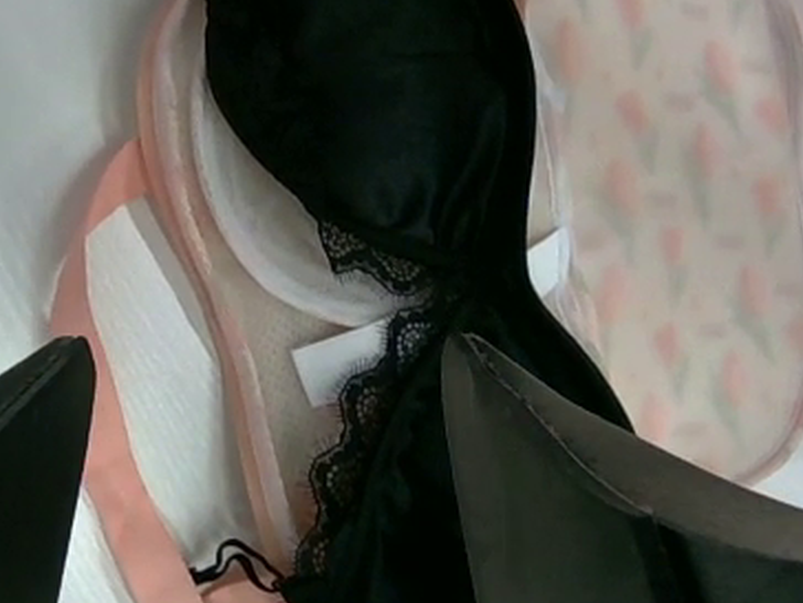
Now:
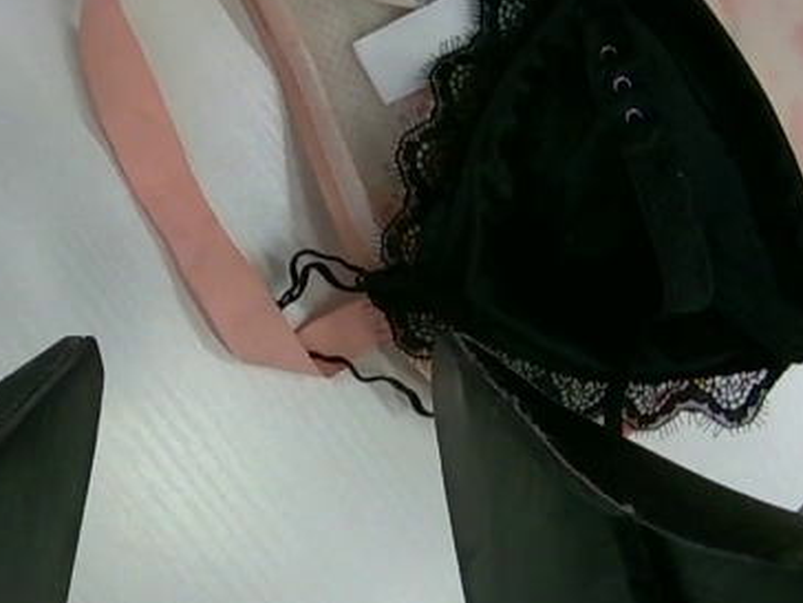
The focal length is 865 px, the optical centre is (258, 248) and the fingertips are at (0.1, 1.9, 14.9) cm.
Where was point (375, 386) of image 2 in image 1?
out of view
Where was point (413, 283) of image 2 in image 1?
[322, 592]
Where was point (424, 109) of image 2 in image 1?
[335, 433]
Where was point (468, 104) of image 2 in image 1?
[372, 427]
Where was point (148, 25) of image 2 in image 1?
[113, 318]
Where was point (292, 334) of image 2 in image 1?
[199, 600]
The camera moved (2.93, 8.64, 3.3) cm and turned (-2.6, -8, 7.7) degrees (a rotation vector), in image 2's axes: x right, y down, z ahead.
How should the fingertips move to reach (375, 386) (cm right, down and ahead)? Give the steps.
In image 1: out of view, so can't triangulate
Depth ≈ 30.4 cm
Right of the camera = (x - centre x) * depth / focal length = (375 - 258) * 30.4 / 865 = 4.1 cm
Down from the camera = (y - centre y) * depth / focal length = (386 - 248) * 30.4 / 865 = 4.8 cm
Offset = (right, down, depth) - fingertips = (4.1, 4.8, 30.4) - (0.1, 1.9, 14.9) = (4.0, 2.9, 15.5) cm
If I closed now, would that point be between the fingertips? no
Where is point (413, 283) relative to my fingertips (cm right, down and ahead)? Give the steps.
In image 1: (322, 592)
Lens distortion: small
With the camera's turn undone = (322, 592) rotated by (2.6, 8, -7.7) degrees = (487, 535)
Disparity in y = 535 - 283 = 252 px
Pixels from centre = 535 - 248 = 287 px
Depth = (focal length * move down - pixels from centre * move ahead) / disparity = (865 * 8.64 - 287 * 3.3) / 252 = (7473.6 - 947.1) / 252 = 6526.5 / 252 = 25.9 cm
Right of the camera = (x - centre x) * depth / focal length = (413 - 258) * 25.9 / 865 = 4.6 cm
Down from the camera = (y - centre y) * depth / focal length = (283 - 248) * 25.9 / 865 = 1.0 cm
Offset = (right, down, depth) - fingertips = (4.6, 1.0, 25.9) - (0.1, 1.9, 14.9) = (4.5, -0.9, 11.0) cm
If I closed now, would that point be between the fingertips? no
